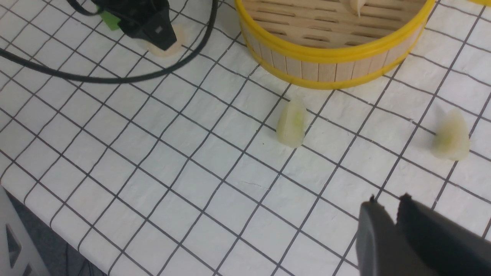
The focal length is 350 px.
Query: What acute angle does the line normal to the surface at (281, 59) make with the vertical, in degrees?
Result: Around 88°
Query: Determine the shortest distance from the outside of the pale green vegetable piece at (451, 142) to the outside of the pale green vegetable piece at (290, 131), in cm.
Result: Around 12.6 cm
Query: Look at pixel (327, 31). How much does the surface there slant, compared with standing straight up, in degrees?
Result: Around 87°
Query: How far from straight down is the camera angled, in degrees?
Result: Around 25°
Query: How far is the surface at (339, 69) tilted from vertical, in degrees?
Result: Around 1°
